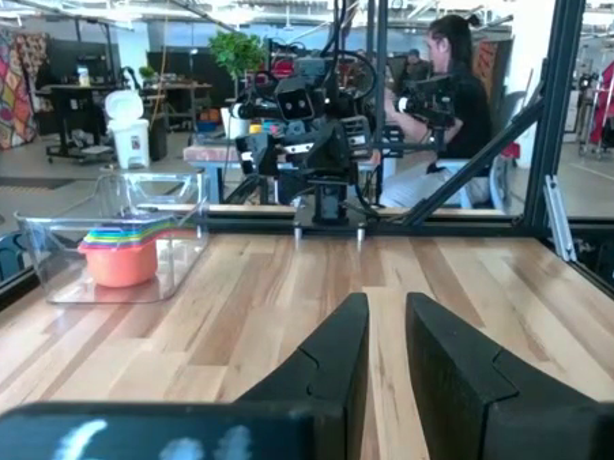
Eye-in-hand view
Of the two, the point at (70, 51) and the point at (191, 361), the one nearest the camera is the point at (191, 361).
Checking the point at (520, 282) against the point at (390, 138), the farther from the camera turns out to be the point at (390, 138).
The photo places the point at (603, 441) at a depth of 3.5cm.
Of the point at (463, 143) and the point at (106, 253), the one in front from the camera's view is the point at (106, 253).
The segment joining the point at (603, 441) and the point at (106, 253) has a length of 57.6cm.
